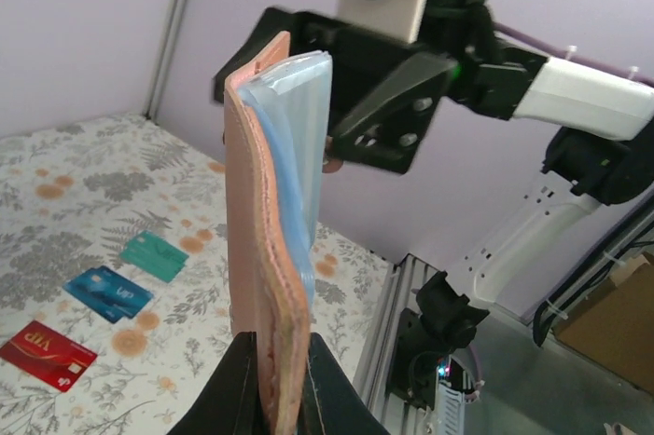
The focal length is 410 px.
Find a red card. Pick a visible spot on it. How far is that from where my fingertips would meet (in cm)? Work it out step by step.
Where the fingertips would meet: pixel (279, 356), depth ≈ 9.5 cm
Red card: pixel (41, 351), depth ≈ 42.8 cm
Ahead = object depth - fingertip depth = 42.8 - 9.5 = 33.3 cm
Right of the fingertips ≈ -24.9 cm
Down from the fingertips ≈ 11.7 cm
Straight-line distance = √(ahead² + right² + down²) = √(33.3² + (-24.9)² + 11.7²) = 43.2 cm
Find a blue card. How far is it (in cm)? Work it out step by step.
Pixel: (90, 288)
Opposite edges: (87, 306), (110, 284)
Span in the image = √((110 - 87)² + (306 - 284)²) = 32 px
Physical span ≈ 4.0 cm
Depth = focal length × physical span / span in the image = 410 × 4.0 / 32 = 51.2 cm
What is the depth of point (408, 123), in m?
0.218
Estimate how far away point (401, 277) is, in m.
0.841
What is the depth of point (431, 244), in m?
0.892
